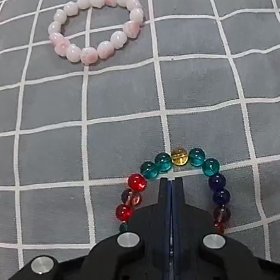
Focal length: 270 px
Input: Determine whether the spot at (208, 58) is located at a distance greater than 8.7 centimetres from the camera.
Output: yes
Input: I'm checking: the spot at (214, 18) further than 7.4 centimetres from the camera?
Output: yes
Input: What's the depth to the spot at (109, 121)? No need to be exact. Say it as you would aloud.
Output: seventeen centimetres
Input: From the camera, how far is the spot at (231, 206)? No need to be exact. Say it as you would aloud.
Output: fourteen centimetres
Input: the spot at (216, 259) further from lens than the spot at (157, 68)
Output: no
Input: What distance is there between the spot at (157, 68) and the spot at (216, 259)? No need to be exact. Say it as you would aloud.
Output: thirteen centimetres
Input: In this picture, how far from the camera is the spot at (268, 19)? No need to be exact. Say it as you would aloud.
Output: seventeen centimetres
